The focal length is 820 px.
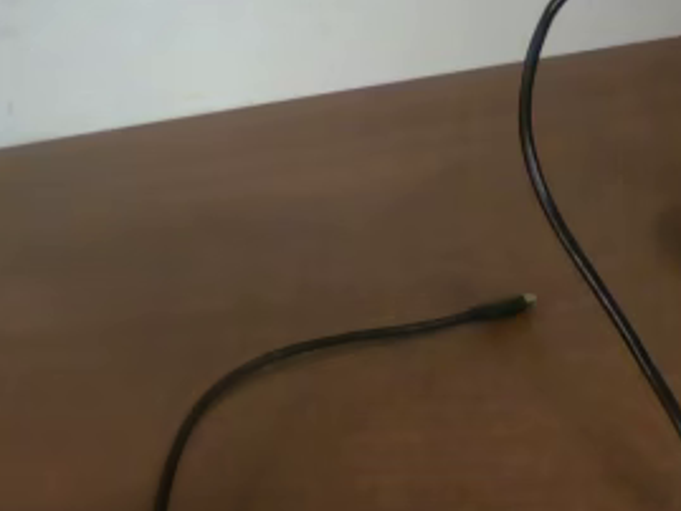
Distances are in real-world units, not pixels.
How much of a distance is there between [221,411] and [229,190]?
0.200m

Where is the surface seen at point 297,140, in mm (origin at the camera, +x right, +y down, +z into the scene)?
(-30, -81, 568)

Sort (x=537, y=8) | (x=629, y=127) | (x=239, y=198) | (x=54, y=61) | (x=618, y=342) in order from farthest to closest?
(x=54, y=61), (x=537, y=8), (x=239, y=198), (x=629, y=127), (x=618, y=342)

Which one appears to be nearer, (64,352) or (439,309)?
(439,309)

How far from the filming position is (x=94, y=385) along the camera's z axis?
39.6 centimetres

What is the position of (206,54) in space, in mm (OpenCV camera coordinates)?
(-101, -153, 612)

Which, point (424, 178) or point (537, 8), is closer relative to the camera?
point (424, 178)

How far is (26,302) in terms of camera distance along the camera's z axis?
472 millimetres

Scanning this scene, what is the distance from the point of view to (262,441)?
1.133ft

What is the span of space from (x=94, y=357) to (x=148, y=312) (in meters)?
0.038

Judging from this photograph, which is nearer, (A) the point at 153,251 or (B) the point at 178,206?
(A) the point at 153,251

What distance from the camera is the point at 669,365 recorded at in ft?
1.080

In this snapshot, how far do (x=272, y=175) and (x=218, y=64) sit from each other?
133 millimetres

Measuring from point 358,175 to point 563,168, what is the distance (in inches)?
4.88

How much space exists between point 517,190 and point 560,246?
0.060 metres

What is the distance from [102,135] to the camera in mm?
652

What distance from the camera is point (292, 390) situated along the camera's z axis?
36.5 centimetres

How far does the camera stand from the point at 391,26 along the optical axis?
588 millimetres

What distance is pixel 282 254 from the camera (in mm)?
455

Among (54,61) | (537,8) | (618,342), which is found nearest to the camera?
(618,342)

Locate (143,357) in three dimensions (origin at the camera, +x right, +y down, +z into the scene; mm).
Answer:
(-96, 49, 407)

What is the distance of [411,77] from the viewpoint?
61.1cm

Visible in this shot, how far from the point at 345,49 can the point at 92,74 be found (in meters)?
0.199
